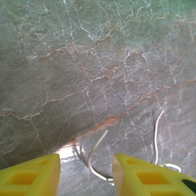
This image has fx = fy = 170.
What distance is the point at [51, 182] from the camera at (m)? 0.074 m
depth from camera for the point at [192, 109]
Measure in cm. 18.6 cm
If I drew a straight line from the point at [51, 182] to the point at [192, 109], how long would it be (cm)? 16.7 cm
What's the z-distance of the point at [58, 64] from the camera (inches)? 3.7 in
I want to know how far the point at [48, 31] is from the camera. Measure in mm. 88 mm
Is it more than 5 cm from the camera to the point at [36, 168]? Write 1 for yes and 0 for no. 1
